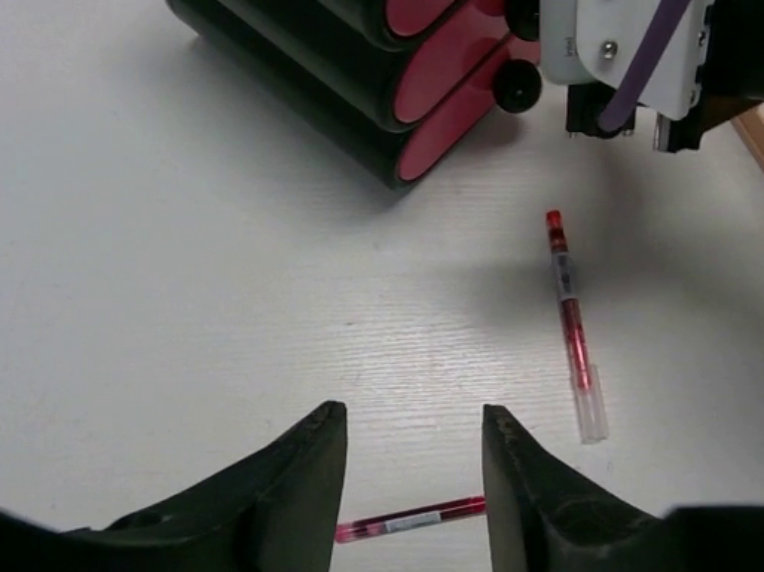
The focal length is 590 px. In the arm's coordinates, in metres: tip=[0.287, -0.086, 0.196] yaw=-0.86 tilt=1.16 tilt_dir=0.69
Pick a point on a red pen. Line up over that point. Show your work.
Red pen: at (590, 416)
Where the gripper would land: (411, 471)
Error right in the image ≈ 0.103 m
Error up in the image ≈ 0.030 m
Image right, in the arm's axes = (cos(yaw), sin(yaw)) = (cos(-0.86), sin(-0.86)) = (0.652, -0.758)
Image up, in the arm's axes = (-sin(yaw), cos(yaw)) = (0.758, 0.652)
Move = error right × image right + error up × image up = 0.103 × (0.652, -0.758) + 0.030 × (0.758, 0.652) = (0.090, -0.059) m
New position = tip + move = (0.287, -0.086) + (0.090, -0.059) = (0.377, -0.145) m
Length of the move = √(0.090² + (-0.059)²) = 0.108 m
Lined up before moving (within 0.02 m)? 0.108 ≥ 0.02, so no
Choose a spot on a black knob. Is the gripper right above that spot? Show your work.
Black knob: at (519, 85)
Where the gripper would land: (411, 471)
Error right in the image ≈ 0.061 m
Error up in the image ≈ 0.219 m
Image right, in the arm's axes = (cos(yaw), sin(yaw)) = (cos(-0.86), sin(-0.86)) = (0.652, -0.758)
Image up, in the arm's axes = (-sin(yaw), cos(yaw)) = (0.758, 0.652)
Move = error right × image right + error up × image up = 0.061 × (0.652, -0.758) + 0.219 × (0.758, 0.652) = (0.206, 0.097) m
New position = tip + move = (0.287, -0.086) + (0.206, 0.097) = (0.493, 0.011) m
Length of the move = √(0.206² + 0.097²) = 0.228 m
Lined up (within 0.02 m)? 0.228 ≥ 0.02, so no
